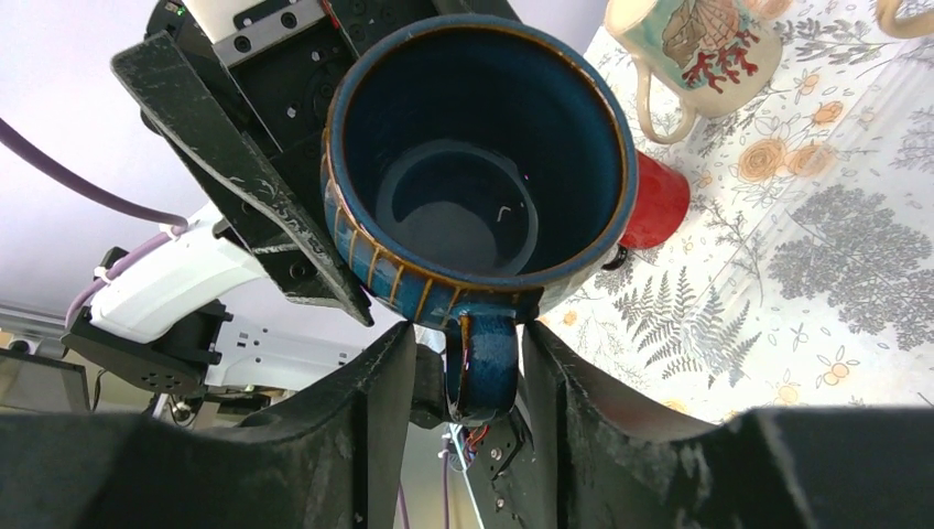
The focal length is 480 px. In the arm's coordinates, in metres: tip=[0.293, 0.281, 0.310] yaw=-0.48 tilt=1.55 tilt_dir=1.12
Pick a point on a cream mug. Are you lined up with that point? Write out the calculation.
Cream mug: pixel (900, 27)
Spot straight below the gripper: (469, 328)
Error right in the image ≈ 0.142 m
Error up in the image ≈ 0.231 m
Image right, in the arm's axes = (cos(yaw), sin(yaw)) = (cos(-0.48), sin(-0.48)) = (0.887, -0.462)
Image up, in the arm's axes = (-sin(yaw), cos(yaw)) = (0.462, 0.887)
Move = error right × image right + error up × image up = 0.142 × (0.887, -0.462) + 0.231 × (0.462, 0.887) = (0.233, 0.139) m
Goal = tip + move = (0.293, 0.281) + (0.233, 0.139) = (0.526, 0.420) m
Distance to move = √(0.233² + 0.139²) = 0.271 m
Lined up (within 0.02 m)? 0.271 ≥ 0.02, so no
